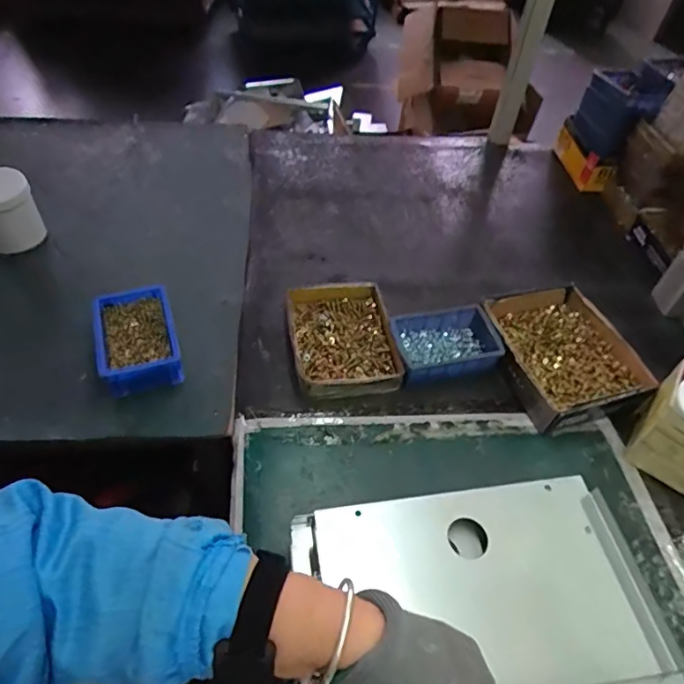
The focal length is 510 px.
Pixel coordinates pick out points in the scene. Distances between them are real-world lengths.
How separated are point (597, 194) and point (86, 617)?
1.171 m

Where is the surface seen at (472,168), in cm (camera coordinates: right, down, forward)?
(29.1, -38.4, 112.9)

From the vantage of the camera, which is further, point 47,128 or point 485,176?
point 485,176

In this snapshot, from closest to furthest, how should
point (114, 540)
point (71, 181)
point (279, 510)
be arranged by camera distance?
point (114, 540) → point (279, 510) → point (71, 181)

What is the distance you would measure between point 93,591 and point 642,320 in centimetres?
86.5

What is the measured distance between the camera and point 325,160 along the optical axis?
110.4cm

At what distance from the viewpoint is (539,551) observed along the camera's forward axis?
43.2 cm

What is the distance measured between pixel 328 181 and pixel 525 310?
0.491 m

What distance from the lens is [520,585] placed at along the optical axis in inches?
16.30

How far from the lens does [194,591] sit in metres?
0.296

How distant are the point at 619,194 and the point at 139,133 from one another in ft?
3.198

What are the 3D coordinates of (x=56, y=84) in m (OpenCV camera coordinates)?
(-1.127, -1.019, 2.011)

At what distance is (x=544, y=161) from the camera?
118.7 cm

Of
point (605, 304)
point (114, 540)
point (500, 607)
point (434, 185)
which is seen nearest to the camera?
point (114, 540)

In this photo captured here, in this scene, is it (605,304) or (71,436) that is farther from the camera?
(605,304)

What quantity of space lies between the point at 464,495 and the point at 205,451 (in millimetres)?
408

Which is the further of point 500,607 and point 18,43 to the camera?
point 18,43

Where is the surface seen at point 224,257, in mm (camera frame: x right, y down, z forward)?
(-227, -162, 980)

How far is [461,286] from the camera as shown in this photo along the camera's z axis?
84.6cm

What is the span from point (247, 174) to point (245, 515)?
72.5cm

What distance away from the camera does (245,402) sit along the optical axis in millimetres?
672

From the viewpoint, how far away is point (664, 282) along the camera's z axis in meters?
0.838

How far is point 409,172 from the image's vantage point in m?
1.100
